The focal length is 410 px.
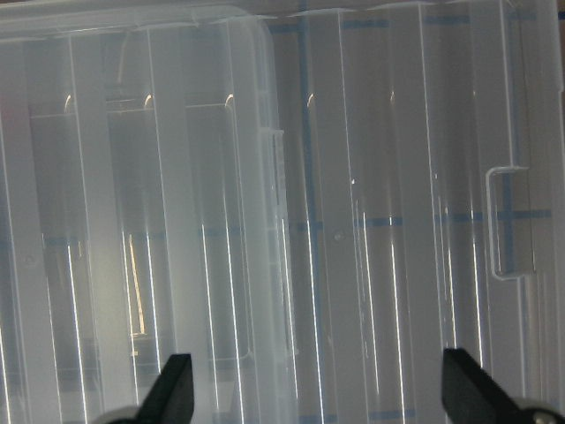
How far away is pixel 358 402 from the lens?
0.506 metres

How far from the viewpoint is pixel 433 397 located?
1.666 feet

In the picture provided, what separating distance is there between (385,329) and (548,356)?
0.682ft

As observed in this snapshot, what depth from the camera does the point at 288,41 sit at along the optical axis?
491mm

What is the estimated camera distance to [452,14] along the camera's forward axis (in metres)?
0.492

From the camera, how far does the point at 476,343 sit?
50.6cm

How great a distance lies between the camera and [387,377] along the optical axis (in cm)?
50.6

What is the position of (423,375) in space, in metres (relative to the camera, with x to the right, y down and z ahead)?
(0.172, 0.202, 0.507)

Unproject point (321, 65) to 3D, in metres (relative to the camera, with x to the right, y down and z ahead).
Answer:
(0.045, -0.175, 0.493)

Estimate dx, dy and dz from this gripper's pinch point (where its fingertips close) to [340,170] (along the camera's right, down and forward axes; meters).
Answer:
(0.056, -0.107, 0.337)

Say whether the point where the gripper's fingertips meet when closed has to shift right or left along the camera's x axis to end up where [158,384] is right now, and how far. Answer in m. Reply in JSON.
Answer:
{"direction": "left", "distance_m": 0.050}

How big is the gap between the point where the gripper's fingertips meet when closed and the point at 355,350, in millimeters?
370

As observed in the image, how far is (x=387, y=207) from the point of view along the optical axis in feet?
1.638

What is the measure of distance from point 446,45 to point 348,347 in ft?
1.263

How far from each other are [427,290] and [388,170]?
0.508 feet

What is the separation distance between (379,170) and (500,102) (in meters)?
0.170

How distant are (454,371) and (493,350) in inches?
17.31

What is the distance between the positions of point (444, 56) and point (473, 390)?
0.465 meters

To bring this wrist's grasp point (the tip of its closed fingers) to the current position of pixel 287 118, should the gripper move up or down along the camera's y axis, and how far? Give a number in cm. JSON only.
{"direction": "up", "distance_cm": 17.0}

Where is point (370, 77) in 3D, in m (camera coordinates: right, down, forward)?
(0.103, -0.162, 0.494)

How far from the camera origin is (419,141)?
497mm

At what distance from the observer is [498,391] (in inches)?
4.51
